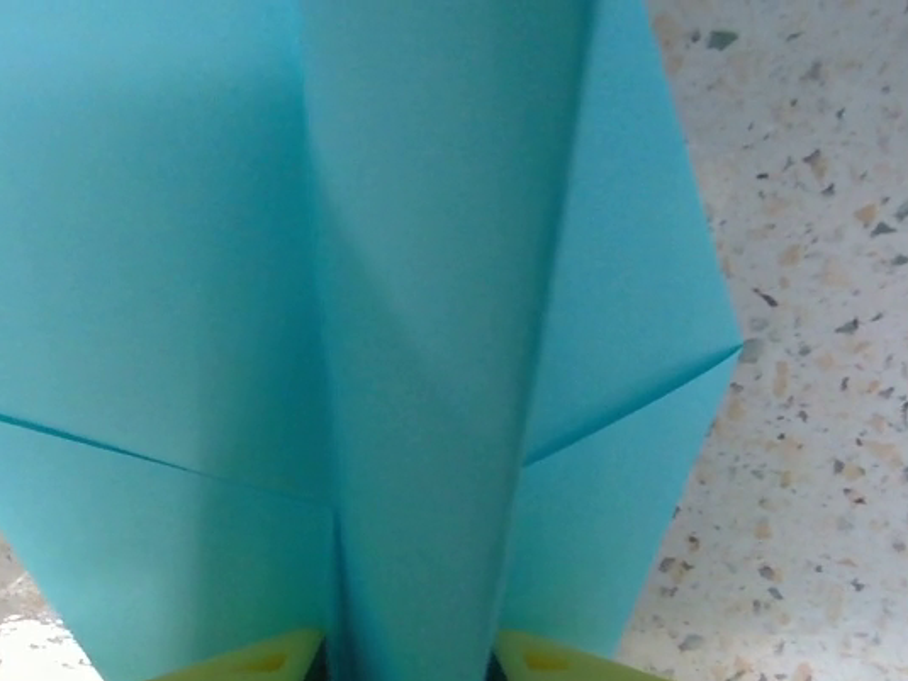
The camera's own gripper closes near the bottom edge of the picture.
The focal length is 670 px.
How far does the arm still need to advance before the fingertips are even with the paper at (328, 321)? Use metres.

Approximately 0.010 m.

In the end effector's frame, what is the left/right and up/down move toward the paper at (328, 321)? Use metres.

Left by 0.009 m, up by 0.046 m.

